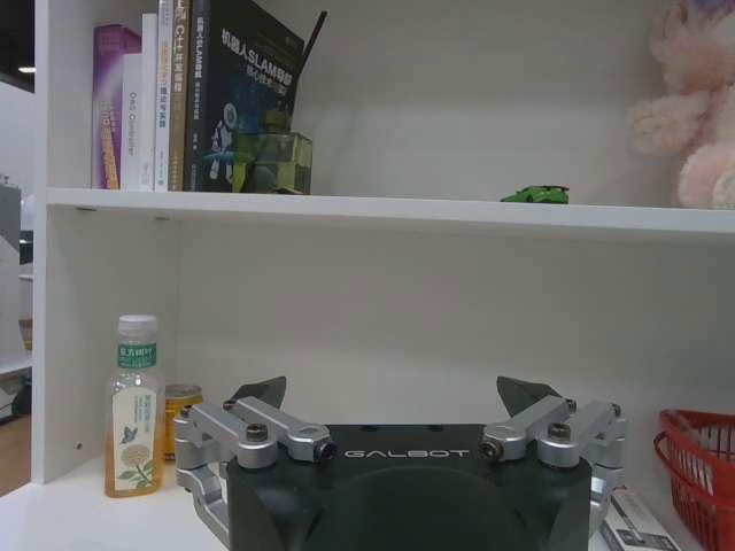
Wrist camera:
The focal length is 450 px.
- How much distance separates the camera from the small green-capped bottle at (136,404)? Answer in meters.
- 0.500 meters
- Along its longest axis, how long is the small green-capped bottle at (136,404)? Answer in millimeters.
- 205 millimeters
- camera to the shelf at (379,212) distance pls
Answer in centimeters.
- 41.7 centimeters
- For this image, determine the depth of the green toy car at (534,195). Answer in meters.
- 0.426 meters
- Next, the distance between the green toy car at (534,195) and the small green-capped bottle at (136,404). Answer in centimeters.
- 47.5 centimeters
